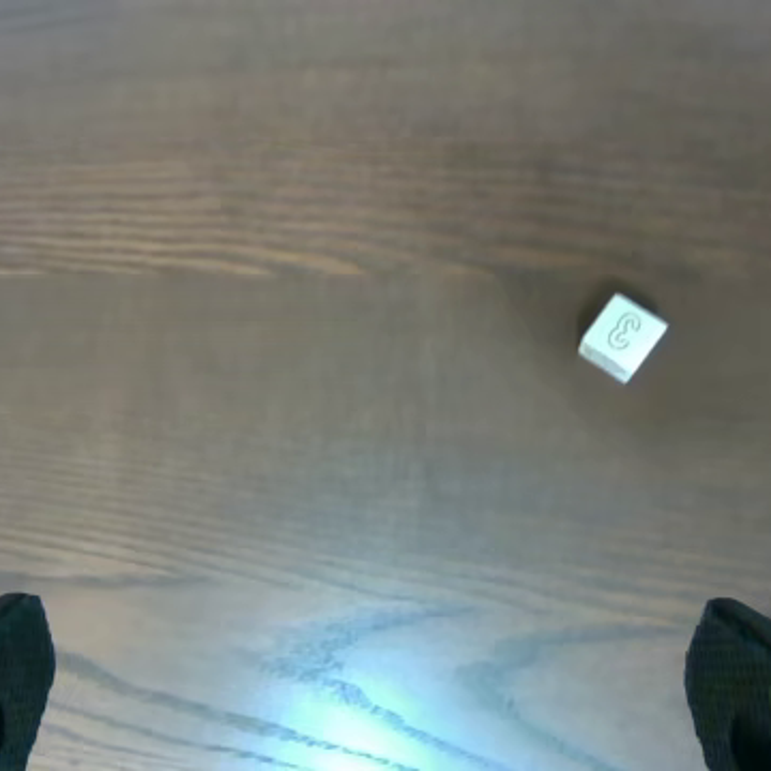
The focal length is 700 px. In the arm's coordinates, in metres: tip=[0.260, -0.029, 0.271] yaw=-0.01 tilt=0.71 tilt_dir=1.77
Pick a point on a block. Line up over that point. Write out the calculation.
Block: at (626, 330)
Spot straight below the gripper: (455, 572)
Gap right in the picture ≈ 0.089 m
Gap up in the picture ≈ 0.118 m
Picture right, in the arm's axes = (cos(yaw), sin(yaw)) = (cos(-0.01), sin(-0.01)) = (1.000, -0.010)
Picture up, in the arm's axes = (-sin(yaw), cos(yaw)) = (0.010, 1.000)
Move = gap right × picture right + gap up × picture up = 0.089 × (1.000, -0.010) + 0.118 × (0.010, 1.000) = (0.090, 0.117) m
New position = tip + move = (0.260, -0.029) + (0.090, 0.117) = (0.350, 0.088) m
Distance to move = √(0.090² + 0.117²) = 0.148 m
Already lined up (within 0.02 m)? 0.148 ≥ 0.02, so no
